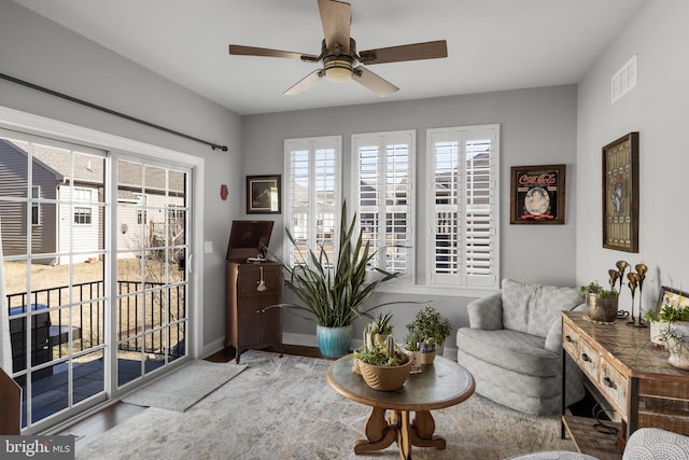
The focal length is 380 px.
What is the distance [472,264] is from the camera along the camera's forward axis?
12.6 feet

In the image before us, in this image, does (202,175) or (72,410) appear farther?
(202,175)

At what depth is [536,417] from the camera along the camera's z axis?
2744 millimetres

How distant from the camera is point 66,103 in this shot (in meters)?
2.57

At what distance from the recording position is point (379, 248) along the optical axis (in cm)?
412

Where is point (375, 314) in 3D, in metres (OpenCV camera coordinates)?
(0.33, 0.91, 4.08)

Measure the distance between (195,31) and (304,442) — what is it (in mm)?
2852

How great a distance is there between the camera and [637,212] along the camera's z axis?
238 centimetres

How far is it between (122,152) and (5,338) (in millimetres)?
1610

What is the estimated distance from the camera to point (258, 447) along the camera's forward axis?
7.78 feet

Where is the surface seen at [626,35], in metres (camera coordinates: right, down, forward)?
(1.89, -1.31, 2.54)

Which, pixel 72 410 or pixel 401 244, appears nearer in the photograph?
pixel 72 410

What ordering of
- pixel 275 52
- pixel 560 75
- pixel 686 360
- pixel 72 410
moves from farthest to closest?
pixel 560 75, pixel 72 410, pixel 275 52, pixel 686 360

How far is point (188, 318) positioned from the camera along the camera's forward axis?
392cm

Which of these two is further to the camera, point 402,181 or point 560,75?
point 402,181

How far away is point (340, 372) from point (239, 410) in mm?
1037

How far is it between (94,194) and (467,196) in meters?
3.32

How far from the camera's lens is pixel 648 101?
226cm

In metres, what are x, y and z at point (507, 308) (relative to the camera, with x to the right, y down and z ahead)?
(1.47, 0.71, 3.42)

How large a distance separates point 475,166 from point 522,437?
2.43 metres

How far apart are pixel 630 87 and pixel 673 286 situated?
133 cm

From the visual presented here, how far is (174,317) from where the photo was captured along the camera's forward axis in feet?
12.3

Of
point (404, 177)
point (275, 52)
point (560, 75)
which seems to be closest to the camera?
point (275, 52)
